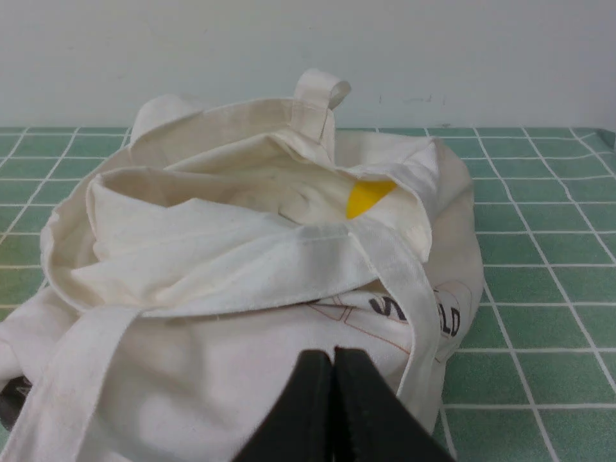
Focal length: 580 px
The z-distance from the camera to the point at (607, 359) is 14.1 inches.
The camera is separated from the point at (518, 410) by 12.7 inches.
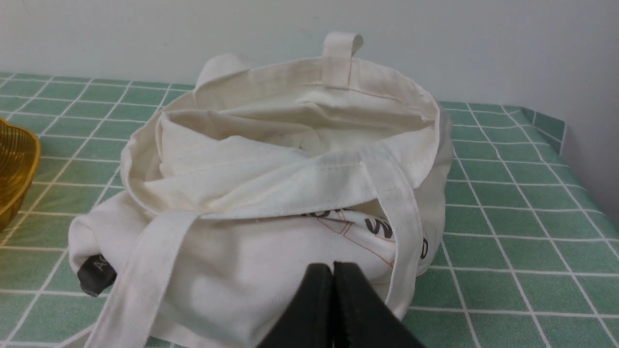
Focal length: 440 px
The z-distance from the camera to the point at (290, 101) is 13.6 inches.
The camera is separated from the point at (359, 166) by 9.5 inches.
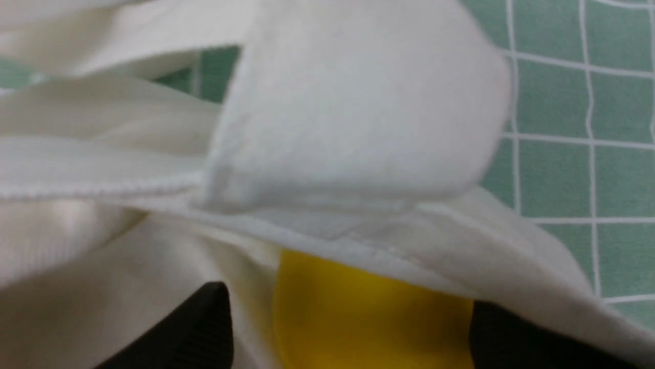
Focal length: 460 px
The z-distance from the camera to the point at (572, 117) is 10.8 inches.
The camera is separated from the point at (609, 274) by 10.7 inches.
